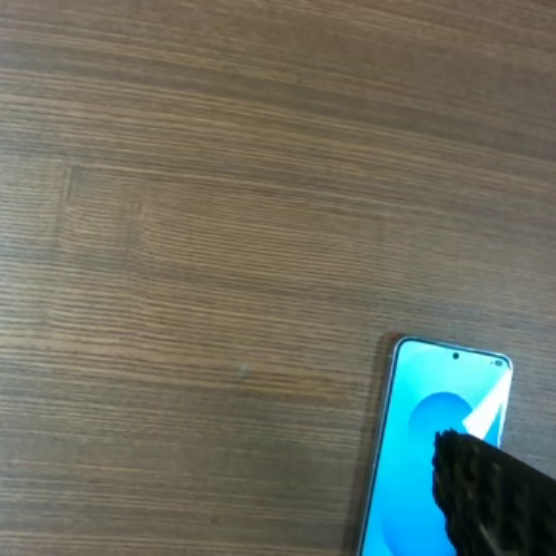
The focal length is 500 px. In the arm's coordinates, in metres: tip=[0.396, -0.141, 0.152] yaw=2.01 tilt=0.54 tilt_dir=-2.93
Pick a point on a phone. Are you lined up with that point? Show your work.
Phone: at (448, 386)
Going straight down, the gripper lands at: (164, 365)
Gap right in the picture ≈ 0.156 m
Gap up in the picture ≈ -0.012 m
Picture right, in the arm's axes = (cos(yaw), sin(yaw)) = (cos(2.01), sin(2.01)) = (-0.425, 0.905)
Picture up, in the arm's axes = (-sin(yaw), cos(yaw)) = (-0.905, -0.425)
Move = gap right · picture right + gap up · picture up = 0.156 · (-0.425, 0.905) + (-0.012) · (-0.905, -0.425) = (-0.055, 0.146) m
New position = tip + move = (0.396, -0.141) + (-0.055, 0.146) = (0.341, 0.005) m
Distance to move = √((-0.055)² + 0.146²) = 0.156 m
Lined up (within 0.02 m)? 0.156 ≥ 0.02, so no
